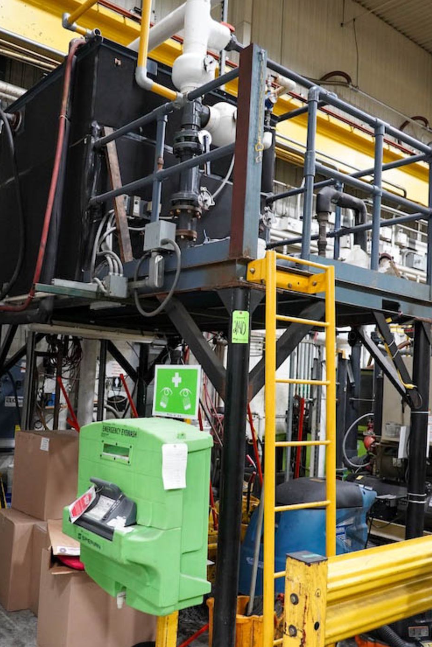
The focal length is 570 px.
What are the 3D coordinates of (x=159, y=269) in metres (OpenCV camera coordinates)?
(-0.33, -0.31, 3.31)

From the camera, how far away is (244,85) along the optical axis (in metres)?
3.00

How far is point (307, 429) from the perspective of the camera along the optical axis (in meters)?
9.06

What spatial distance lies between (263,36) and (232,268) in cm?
766

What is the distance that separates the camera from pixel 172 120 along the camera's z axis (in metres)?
4.46

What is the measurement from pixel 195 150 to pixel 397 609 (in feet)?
8.40

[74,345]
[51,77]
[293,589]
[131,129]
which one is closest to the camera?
[293,589]

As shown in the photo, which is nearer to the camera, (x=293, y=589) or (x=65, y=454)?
(x=293, y=589)

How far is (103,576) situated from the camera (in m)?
2.71

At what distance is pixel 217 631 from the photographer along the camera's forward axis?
2.78 meters

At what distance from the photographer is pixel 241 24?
349 inches

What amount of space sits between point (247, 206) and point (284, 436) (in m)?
6.75

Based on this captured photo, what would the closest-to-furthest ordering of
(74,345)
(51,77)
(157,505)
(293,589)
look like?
(293,589)
(157,505)
(51,77)
(74,345)

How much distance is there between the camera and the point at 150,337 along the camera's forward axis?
19.1 ft

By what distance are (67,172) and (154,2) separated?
16.4 ft

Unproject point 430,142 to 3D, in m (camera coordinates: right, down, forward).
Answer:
(4.41, -3.74, 12.20)

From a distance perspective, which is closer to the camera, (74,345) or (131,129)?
(131,129)

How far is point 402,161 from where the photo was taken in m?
4.44

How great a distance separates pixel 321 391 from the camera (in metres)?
8.94

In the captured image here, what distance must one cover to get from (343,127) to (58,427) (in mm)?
5580

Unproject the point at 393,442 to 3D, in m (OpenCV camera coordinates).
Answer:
(1.98, 1.34, 6.48)

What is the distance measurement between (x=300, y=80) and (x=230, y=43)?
2.66ft

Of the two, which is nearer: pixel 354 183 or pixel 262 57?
pixel 262 57
